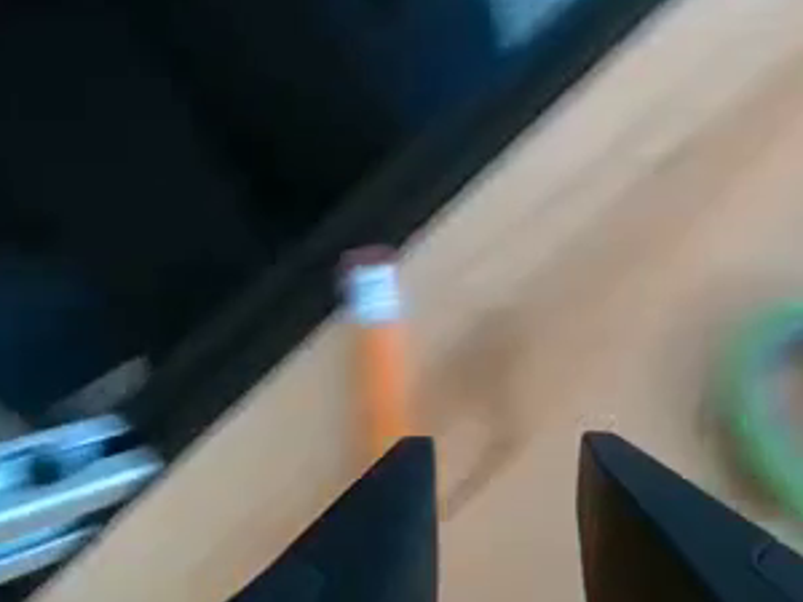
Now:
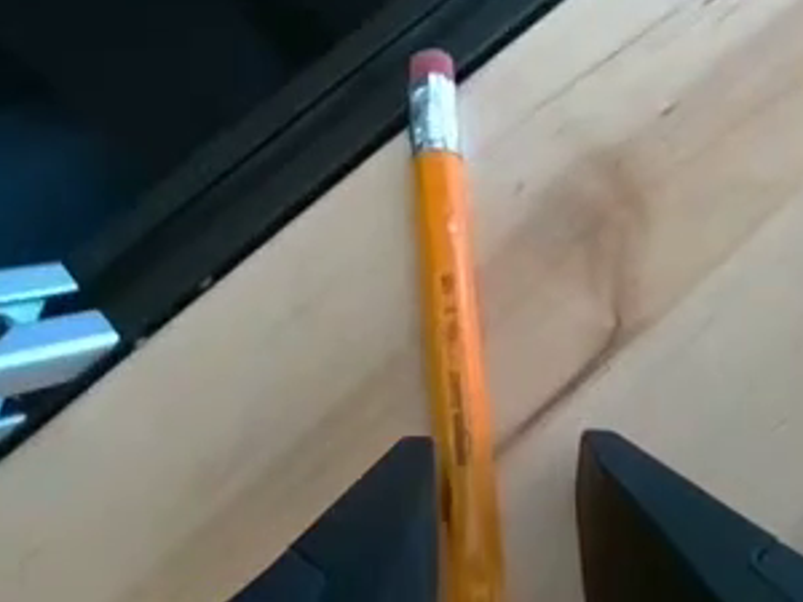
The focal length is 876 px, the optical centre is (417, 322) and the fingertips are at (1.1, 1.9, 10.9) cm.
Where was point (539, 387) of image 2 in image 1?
[452, 482]
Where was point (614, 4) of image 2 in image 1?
[491, 204]
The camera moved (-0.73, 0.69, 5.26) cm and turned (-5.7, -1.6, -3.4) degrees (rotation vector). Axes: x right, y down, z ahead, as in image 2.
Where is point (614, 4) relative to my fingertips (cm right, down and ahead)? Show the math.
In image 1: (491, 204)
Lens distortion: small
Corrected for the turn = (491, 204) rotated by (5.7, 1.6, 3.4) degrees = (527, 119)
Parallax in y = 119 - 4 = 115 px
Pixels from centre = 119 - 322 = -203 px
Depth = (focal length · move down - pixels from centre · move ahead) / parallax = (876 · 0.69 - (-203) · 5.26) / 115 = (604.44 - (-1067.78)) / 115 = 1672.22 / 115 = 14.5 cm
Right of the camera = (x - centre x) · depth / focal length = (614 - 417) · 14.5 / 876 = 3.3 cm
Down from the camera = (y - centre y) · depth / focal length = (4 - 322) · 14.5 / 876 = -5.3 cm
Offset = (right, down, depth) - fingertips = (3.3, -5.3, 14.5) - (1.1, 1.9, 10.9) = (2.2, -7.2, 3.6) cm
Between the fingers? no
